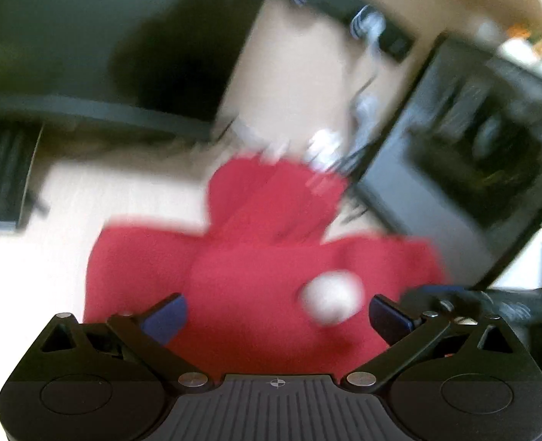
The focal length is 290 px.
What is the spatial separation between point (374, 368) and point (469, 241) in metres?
0.40

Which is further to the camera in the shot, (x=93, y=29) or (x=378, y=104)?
(x=378, y=104)

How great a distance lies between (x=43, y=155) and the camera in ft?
0.89

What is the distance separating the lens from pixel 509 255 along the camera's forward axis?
290 millimetres

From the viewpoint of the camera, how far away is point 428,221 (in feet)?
1.38

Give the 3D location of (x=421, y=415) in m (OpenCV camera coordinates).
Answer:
(0.032, 0.041, 0.043)

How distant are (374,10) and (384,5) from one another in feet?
0.11

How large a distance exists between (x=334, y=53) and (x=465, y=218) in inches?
14.29

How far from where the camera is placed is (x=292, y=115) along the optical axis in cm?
51.2

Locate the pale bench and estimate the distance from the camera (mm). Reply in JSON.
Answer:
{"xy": [47, 250], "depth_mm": 195}

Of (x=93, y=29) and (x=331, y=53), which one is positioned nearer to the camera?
(x=93, y=29)

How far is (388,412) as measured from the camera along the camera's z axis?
4.7cm

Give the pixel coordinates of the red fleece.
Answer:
(260, 280)

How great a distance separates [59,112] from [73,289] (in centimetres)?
15.5

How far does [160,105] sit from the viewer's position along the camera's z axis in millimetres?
231

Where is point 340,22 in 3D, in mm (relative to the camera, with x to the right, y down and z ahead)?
(121, -351, 400)

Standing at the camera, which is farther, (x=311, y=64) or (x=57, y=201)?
(x=311, y=64)

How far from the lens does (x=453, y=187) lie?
387 millimetres

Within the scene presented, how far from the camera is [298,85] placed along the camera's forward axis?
18.59 inches
